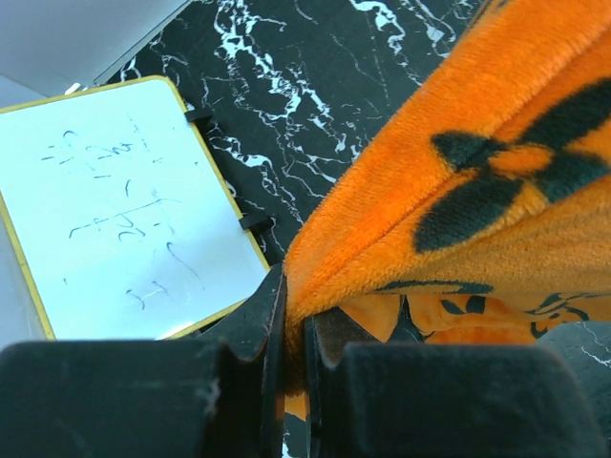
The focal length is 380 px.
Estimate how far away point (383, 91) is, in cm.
41.3
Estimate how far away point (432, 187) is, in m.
0.096
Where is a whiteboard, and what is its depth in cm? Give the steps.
Position in the image: (138, 252)
Edge pixels: (21, 249), (217, 173)
Span in pixels = √((217 - 21)² + (249 - 173)²) = 210 px
Actual span ≈ 20.3 cm
Depth = focal length × actual span / span in pixels = 380 × 20.3 / 210 = 36.7 cm
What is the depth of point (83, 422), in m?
0.030
